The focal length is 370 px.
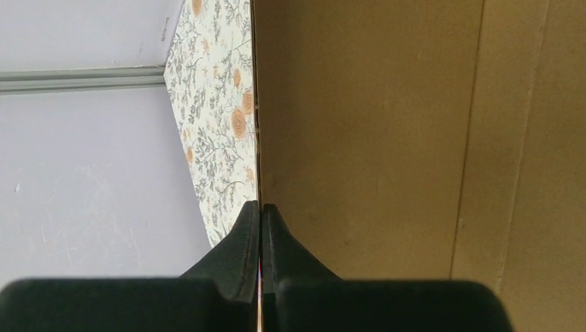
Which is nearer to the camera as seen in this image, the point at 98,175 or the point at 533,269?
the point at 533,269

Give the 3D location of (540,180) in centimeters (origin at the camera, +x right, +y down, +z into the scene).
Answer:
(11.8, 0.7, 18.1)

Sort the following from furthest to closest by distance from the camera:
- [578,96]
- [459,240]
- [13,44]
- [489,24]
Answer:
1. [13,44]
2. [459,240]
3. [489,24]
4. [578,96]

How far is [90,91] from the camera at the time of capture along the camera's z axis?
26.89 inches

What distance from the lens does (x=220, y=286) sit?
0.231 ft

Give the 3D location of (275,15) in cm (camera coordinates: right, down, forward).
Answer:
(-0.8, -6.4, 15.5)

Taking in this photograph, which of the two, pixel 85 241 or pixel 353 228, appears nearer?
pixel 353 228

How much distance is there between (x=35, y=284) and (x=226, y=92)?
1.511ft

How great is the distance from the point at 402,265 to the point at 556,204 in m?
0.076

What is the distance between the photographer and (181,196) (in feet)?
2.256

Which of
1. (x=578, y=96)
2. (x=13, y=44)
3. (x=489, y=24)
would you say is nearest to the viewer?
(x=578, y=96)

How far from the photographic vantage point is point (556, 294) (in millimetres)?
185

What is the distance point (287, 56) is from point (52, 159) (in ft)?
1.992

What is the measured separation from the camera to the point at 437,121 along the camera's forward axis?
194 millimetres

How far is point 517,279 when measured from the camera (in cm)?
19.7

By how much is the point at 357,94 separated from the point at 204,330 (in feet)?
0.514

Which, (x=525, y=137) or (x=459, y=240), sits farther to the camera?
(x=459, y=240)

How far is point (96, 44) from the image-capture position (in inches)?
24.47

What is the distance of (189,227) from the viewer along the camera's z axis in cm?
67.1

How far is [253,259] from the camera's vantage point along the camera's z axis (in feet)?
0.294

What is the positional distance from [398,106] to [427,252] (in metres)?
0.081

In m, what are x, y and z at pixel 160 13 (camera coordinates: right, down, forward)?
(-0.227, -0.260, 0.608)

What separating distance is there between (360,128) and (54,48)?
630 mm
